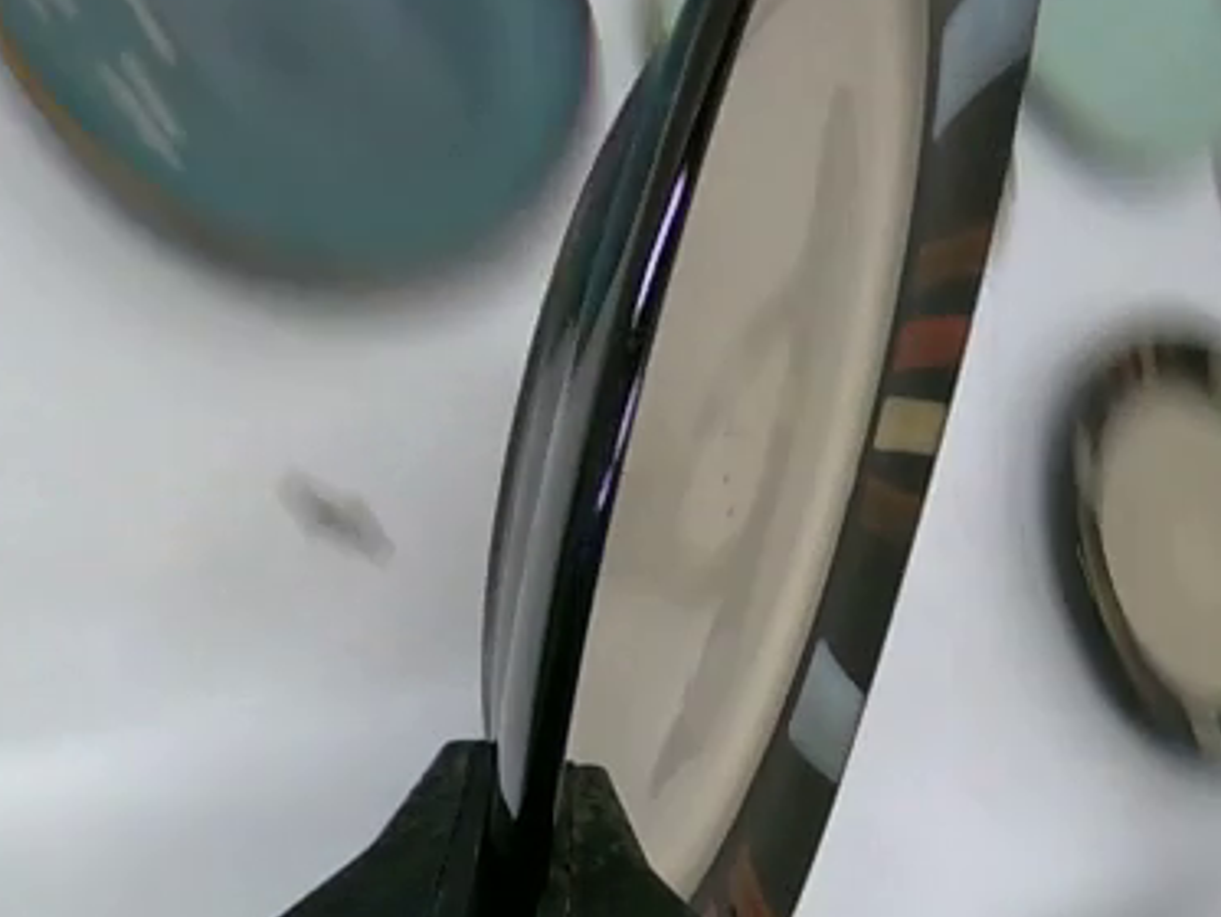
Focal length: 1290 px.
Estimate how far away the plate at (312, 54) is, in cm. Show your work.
True span ≈ 19.3 cm
Opposite edges: (8, 62), (590, 62)
Span in the image = 590 - 8 = 582 px
Distance = focal length · true span / span in the image = 1290 · 19.3 / 582 = 42.8 cm
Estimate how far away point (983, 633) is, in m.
0.539
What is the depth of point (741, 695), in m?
0.222
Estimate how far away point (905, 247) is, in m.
0.212
